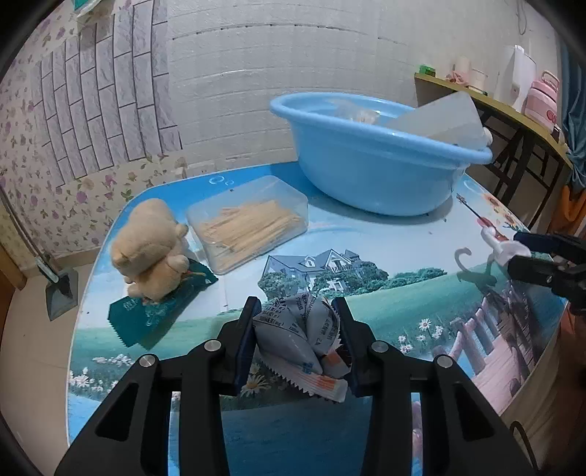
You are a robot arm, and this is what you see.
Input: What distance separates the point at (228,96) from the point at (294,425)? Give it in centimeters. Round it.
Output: Close to 77 centimeters.
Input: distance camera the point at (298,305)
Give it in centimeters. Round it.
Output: The depth is 10 centimeters.
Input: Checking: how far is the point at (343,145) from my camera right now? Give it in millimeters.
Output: Depth: 156 millimeters.
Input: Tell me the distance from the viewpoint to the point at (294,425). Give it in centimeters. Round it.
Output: 9 centimeters, roughly.
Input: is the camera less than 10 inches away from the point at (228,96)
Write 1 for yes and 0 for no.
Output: 0
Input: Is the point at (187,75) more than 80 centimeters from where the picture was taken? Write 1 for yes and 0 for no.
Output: 0
